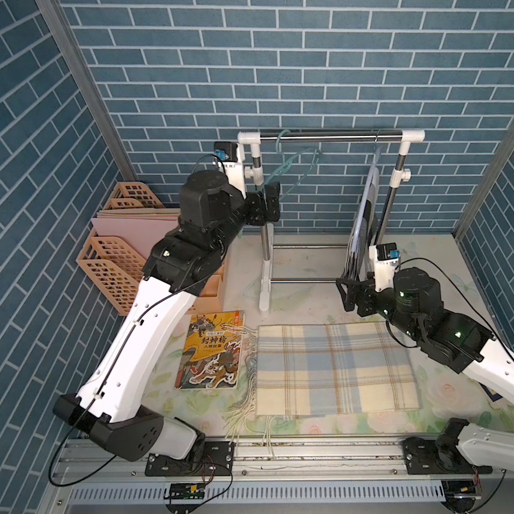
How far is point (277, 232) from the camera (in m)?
1.248
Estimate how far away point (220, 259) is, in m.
0.469
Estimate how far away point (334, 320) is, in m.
0.997
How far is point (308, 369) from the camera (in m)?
0.881
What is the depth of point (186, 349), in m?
0.928
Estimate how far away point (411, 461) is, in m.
0.748
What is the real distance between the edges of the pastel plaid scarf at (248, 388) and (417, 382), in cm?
45.7
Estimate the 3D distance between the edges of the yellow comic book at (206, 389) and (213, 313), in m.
0.226
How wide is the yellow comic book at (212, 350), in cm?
17.8
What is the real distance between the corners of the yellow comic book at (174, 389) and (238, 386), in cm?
17.5
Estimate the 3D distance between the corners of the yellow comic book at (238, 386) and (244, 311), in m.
0.221
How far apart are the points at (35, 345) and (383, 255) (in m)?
0.753
